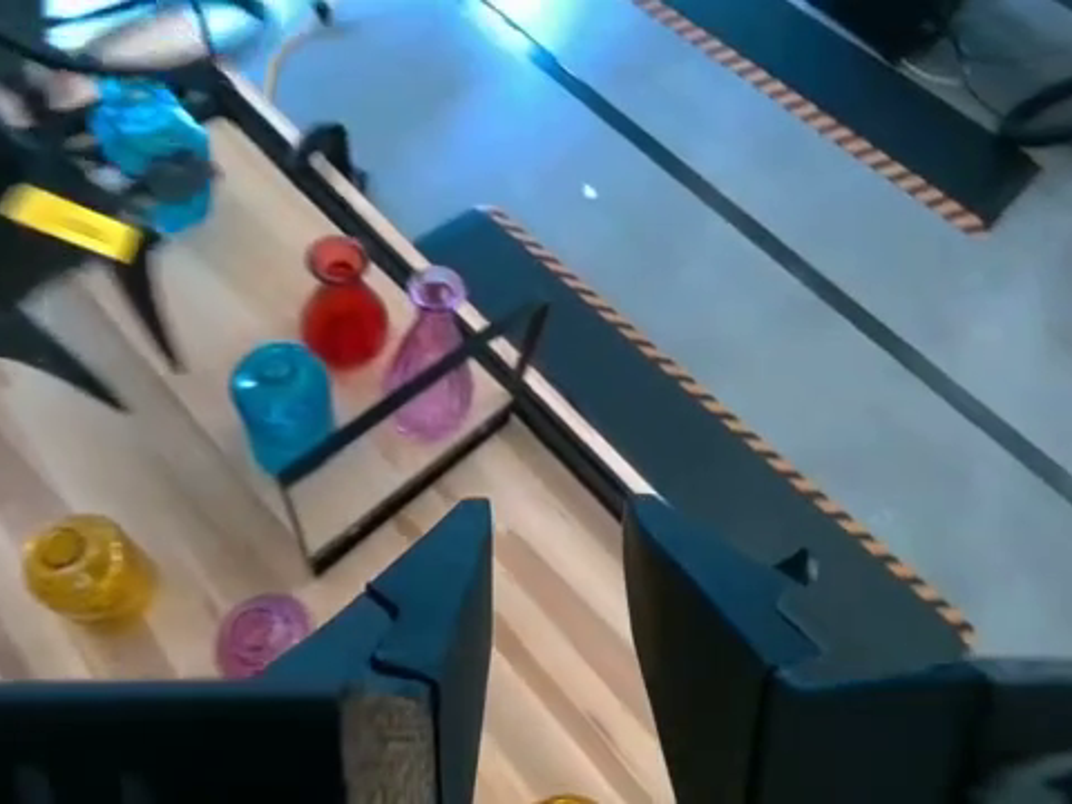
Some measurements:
- If the arms must not cross, with one working from the image's left and the other from its right, which object goes to the left arm, the red vase at x=347, y=316 or the yellow vase at x=88, y=570?
1) the yellow vase 2) the red vase
- 1
- Picture this frame reflected across its vertical center line. On which side of the red vase at x=347, y=316, left or right, does the yellow vase at x=88, y=570 land?
1) right 2) left
- 1
- Which has less clearance from the photo's top edge, the pink vase at x=429, y=416 or the yellow vase at x=88, y=570?
1) the pink vase 2) the yellow vase
- 1
